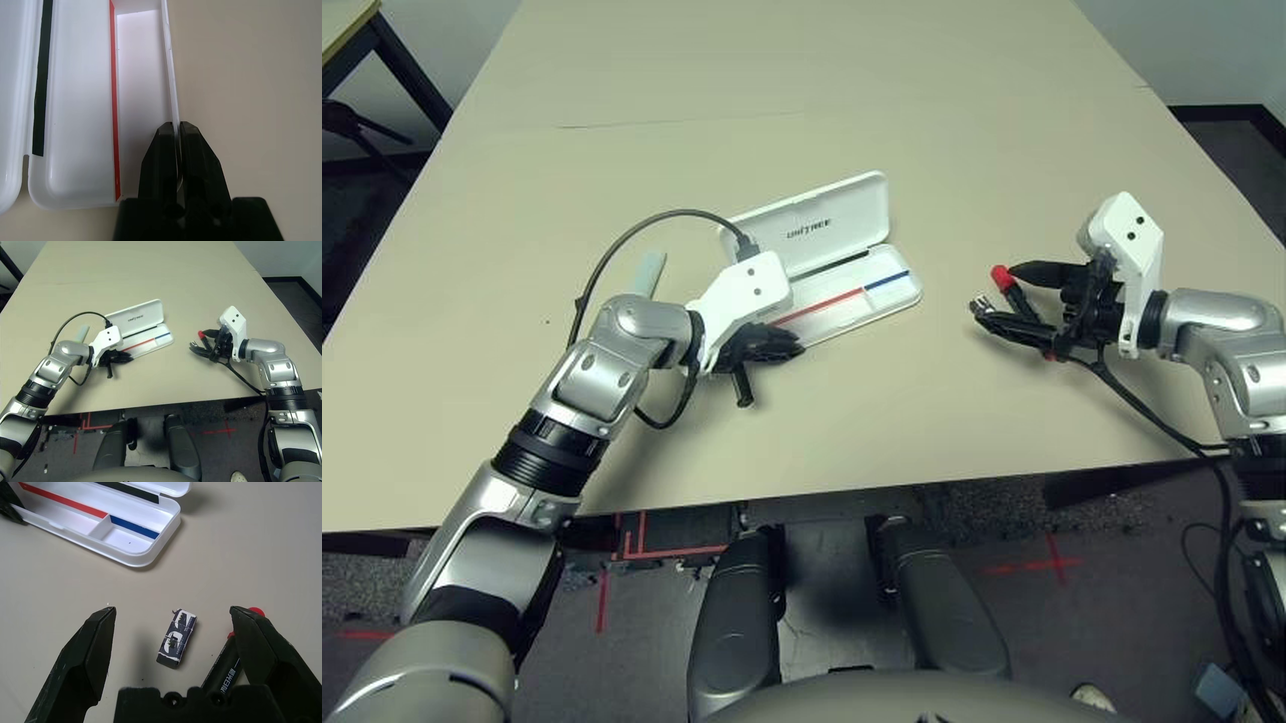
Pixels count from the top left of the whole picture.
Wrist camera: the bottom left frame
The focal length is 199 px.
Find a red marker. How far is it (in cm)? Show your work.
Pixel: (229, 657)
Edge pixels: (216, 661), (239, 673)
Size in the image = √((239 − 216)² + (673 − 661)²) = 26 px
Real size ≈ 1.7 cm
Depth = focal length × real size ÷ size in the image = 199 × 1.7 ÷ 26 = 13.0 cm
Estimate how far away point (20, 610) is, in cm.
17.0
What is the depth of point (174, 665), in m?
0.142
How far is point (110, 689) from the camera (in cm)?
14.3
